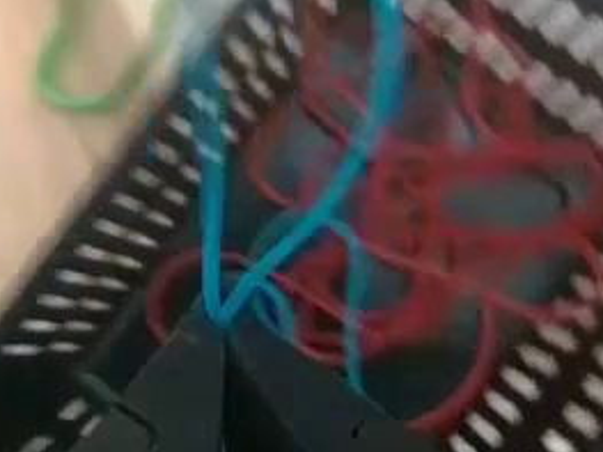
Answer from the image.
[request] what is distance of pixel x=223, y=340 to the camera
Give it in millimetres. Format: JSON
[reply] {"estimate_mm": 96}
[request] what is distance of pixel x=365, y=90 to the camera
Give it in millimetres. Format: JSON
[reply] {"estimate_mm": 198}
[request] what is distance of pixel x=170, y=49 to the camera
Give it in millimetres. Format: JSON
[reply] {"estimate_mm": 204}
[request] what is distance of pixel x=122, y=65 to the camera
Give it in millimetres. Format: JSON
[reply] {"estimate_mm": 204}
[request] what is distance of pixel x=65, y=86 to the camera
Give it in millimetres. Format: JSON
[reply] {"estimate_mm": 203}
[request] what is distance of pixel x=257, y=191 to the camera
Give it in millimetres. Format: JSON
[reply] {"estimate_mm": 201}
